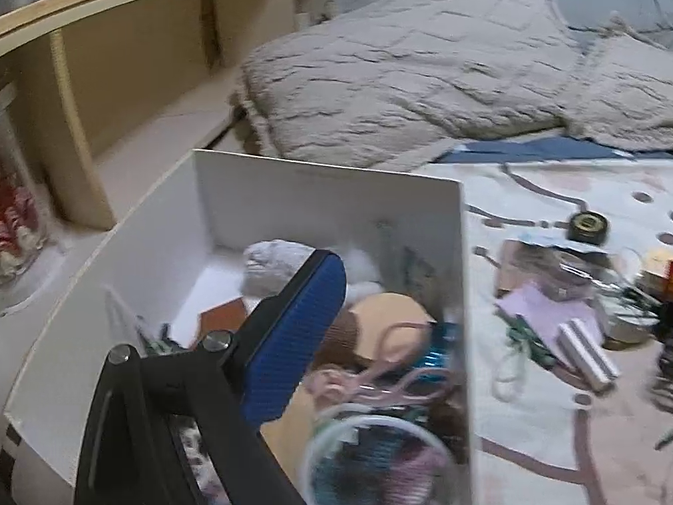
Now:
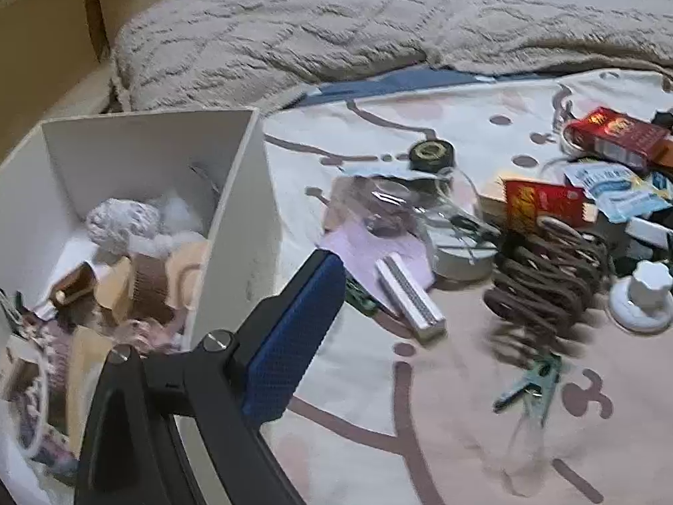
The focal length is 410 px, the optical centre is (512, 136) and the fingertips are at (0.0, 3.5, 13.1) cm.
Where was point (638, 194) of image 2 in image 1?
out of view
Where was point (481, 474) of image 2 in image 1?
[644, 498]
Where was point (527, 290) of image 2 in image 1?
out of view
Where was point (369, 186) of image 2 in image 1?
[550, 256]
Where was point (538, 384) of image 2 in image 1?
out of view
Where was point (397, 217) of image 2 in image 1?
[579, 287]
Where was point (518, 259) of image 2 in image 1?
out of view
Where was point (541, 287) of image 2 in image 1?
out of view
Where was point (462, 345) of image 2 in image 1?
[629, 396]
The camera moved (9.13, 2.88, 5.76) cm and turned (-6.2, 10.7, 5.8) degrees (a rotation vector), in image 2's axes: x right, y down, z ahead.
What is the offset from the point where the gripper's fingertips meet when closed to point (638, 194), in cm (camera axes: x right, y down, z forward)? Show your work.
Match in image 1: out of view, so can't triangulate
Estimated depth ≈ 34.1 cm
Right of the camera ≈ 11.0 cm
Down from the camera ≈ 5.0 cm
From the fingertips = (right, down, depth) − fingertips = (11.0, 5.0, 34.1) − (0.0, 3.5, 13.1) = (11.0, 1.5, 21.0) cm
Is that point where the fingertips would close? no
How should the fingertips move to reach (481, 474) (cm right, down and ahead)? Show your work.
Match in image 1: (644, 498)
Lens distortion: too large to triangulate
Estimated depth ≈ 16.6 cm
Right of the camera ≈ -1.7 cm
Down from the camera ≈ 18.3 cm
From the fingertips = (right, down, depth) − fingertips = (-1.7, 18.3, 16.6) − (0.0, 3.5, 13.1) = (-1.7, 14.8, 3.5) cm
Is that point where the fingertips would close? no
